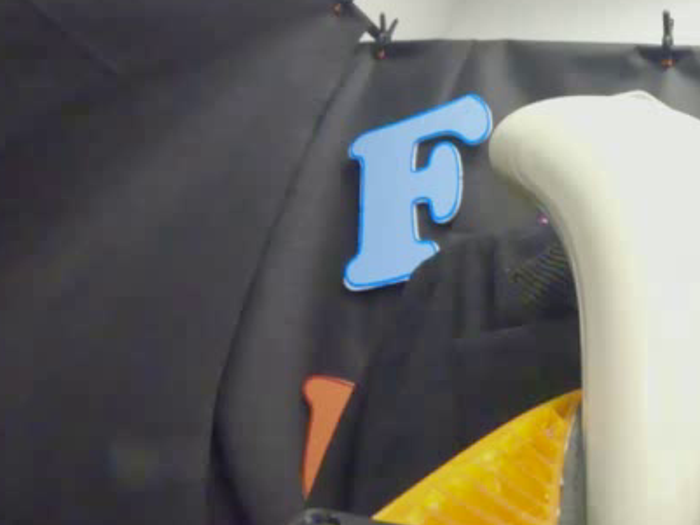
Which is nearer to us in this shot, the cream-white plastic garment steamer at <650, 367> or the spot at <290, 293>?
the cream-white plastic garment steamer at <650, 367>
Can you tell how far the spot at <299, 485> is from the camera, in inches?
30.4 inches
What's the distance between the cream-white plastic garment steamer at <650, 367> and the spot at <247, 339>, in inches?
30.7 inches
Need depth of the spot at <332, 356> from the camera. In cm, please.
82.4 centimeters
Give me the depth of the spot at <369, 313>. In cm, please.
81.5 centimeters
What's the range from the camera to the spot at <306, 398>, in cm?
81.1 centimeters
